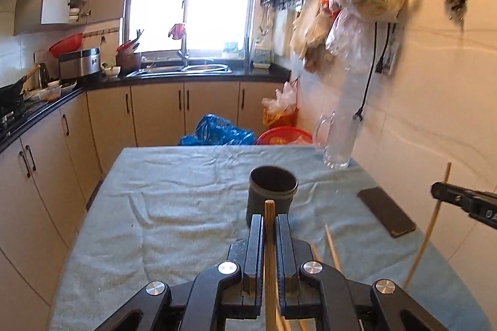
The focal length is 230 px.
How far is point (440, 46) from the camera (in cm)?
46.3
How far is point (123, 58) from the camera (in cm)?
142.5
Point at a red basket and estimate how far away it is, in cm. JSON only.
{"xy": [285, 135], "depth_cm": 116.8}
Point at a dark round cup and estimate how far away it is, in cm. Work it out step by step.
Pixel: (277, 182)
Endpoints: (248, 195), (292, 199)
Apparent size = √((292 - 248)² + (199 - 195)²) = 44 px
True size ≈ 7.4 cm
Distance from the camera = focal length × true size / apparent size = 230 × 7.4 / 44 = 38.7 cm
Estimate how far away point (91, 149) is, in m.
1.336
